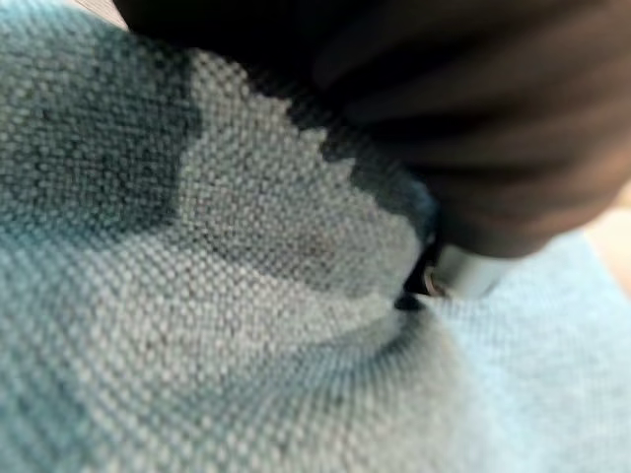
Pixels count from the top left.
**does point (65, 342) exceed 4 cm in distance from the camera
Options: No | Yes**
Yes

**Say the depth of point (198, 201).
Options: 13.6 cm | 7.9 cm**
7.9 cm

**Checking: how far is point (537, 392) from my camera right now?
Options: 9.5 cm | 4.4 cm**
9.5 cm

**From this vantage point, how far off is point (123, 88)?
Options: 12.2 cm | 7.5 cm**
7.5 cm

**Would you say point (298, 120) sits under 20 cm away from the camera?
Options: Yes | No**
Yes

**please estimate depth for point (298, 196)
Options: 7.9 cm | 3.9 cm**
7.9 cm

